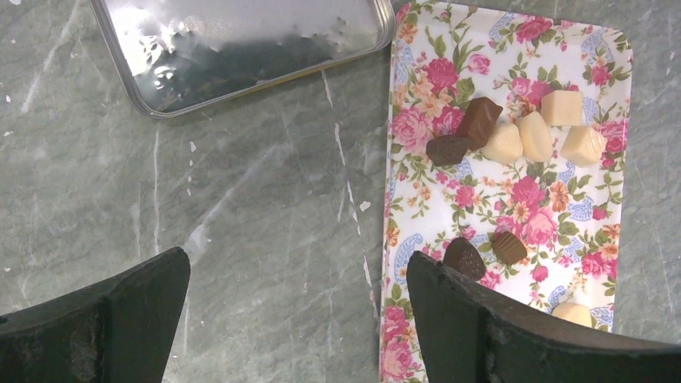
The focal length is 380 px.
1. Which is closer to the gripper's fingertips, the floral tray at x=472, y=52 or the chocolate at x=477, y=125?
chocolate
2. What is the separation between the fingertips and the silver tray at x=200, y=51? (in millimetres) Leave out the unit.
170
